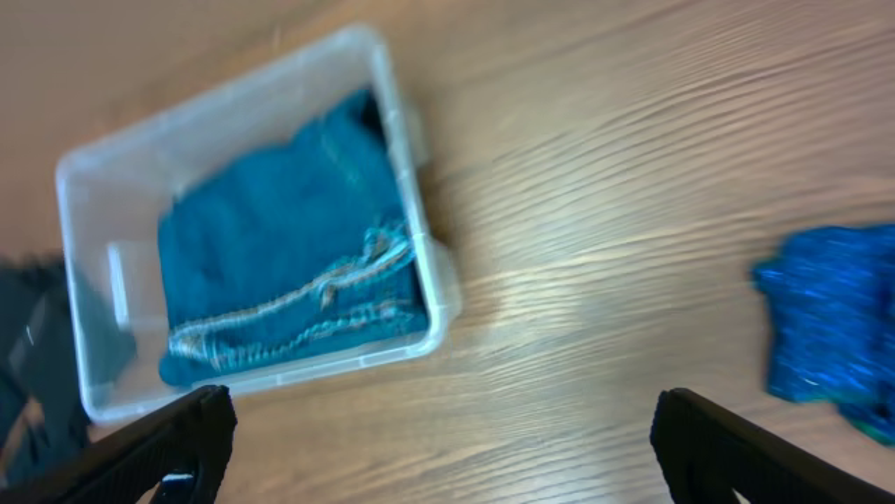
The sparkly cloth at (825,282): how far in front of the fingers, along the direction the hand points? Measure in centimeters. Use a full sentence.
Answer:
Only counting the approach direction, the sparkly cloth at (825,282) is forward of the fingertip plane by 24.4 cm.
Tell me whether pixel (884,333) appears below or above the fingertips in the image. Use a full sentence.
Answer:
Pixel (884,333) appears above the fingertips in the image.
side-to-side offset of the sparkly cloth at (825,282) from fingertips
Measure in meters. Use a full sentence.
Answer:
The TCP must translate sideways to align with the sparkly cloth at (825,282), by 0.301 m right.
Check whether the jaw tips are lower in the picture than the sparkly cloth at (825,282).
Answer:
Yes.
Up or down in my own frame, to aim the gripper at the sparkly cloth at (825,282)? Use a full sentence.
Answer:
For pointing at the sparkly cloth at (825,282), the required vertical shift in the gripper's own frame is down.
